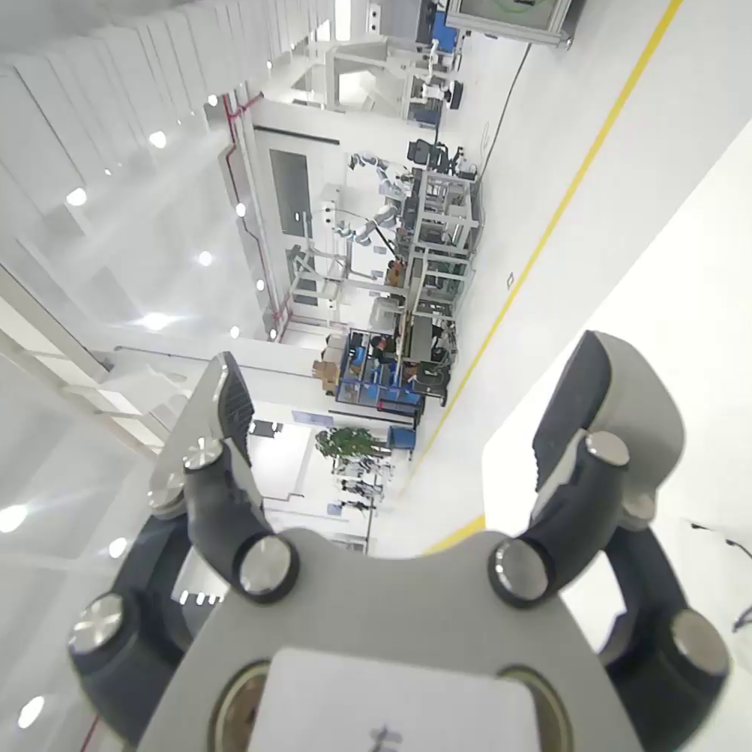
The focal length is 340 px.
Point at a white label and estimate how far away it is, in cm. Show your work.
Pixel: (322, 701)
Edges: (262, 700), (532, 700)
Size in the image = 532 − 262 = 270 px
Real size ≈ 3.5 cm
Distance = focal length × real size ÷ size in the image = 340 × 3.5 ÷ 270 = 4.4 cm
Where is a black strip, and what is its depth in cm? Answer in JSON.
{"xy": [262, 129], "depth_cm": 642.8}
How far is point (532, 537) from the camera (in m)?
0.064
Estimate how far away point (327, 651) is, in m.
0.049
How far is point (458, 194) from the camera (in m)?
4.457
